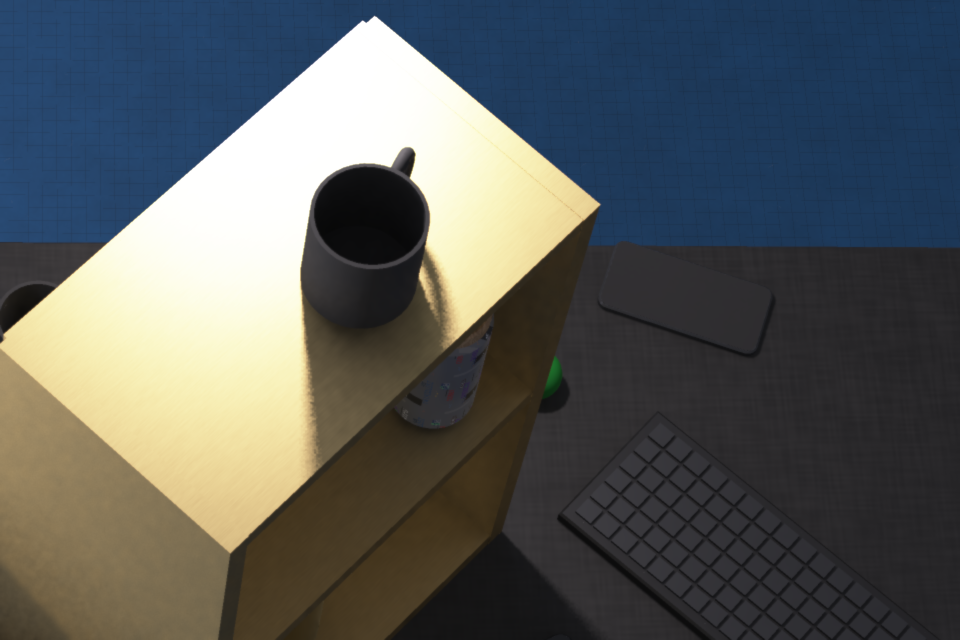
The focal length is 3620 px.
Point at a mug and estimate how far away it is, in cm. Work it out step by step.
Pixel: (365, 243)
Opposite edges: (351, 327), (378, 164)
Span in the image = sqrt((378 - 351)^2 + (327 - 164)^2) = 165 px
Actual span: about 11.3 cm
Depth = focal length * actual span / span in the image = 3620 * 11.3 / 165 = 247.9 cm
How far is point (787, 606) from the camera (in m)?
2.946
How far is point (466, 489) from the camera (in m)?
2.912
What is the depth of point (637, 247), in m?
3.091
